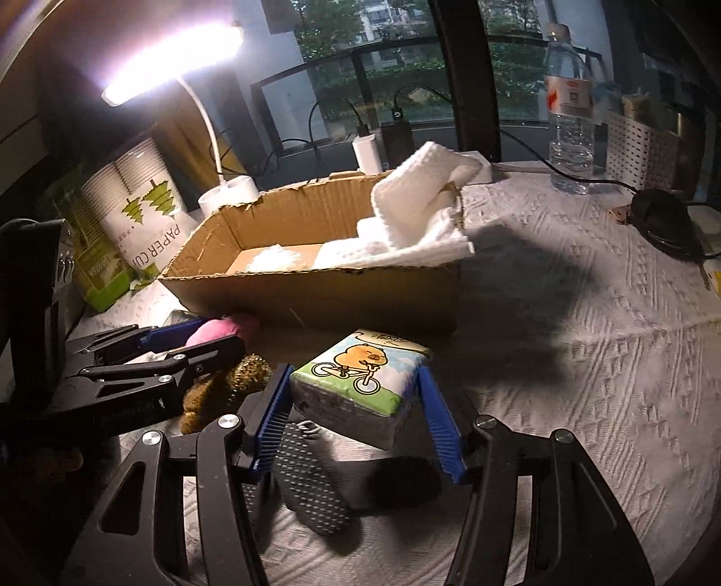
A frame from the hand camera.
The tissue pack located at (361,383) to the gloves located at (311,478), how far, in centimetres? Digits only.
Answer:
6.4
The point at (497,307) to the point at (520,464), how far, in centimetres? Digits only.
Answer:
14.0
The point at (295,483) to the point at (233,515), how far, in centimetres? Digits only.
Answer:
8.6
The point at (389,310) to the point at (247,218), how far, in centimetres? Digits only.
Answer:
22.0
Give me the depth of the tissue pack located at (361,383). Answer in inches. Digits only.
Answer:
4.1
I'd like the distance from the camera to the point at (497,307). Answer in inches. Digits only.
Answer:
7.2
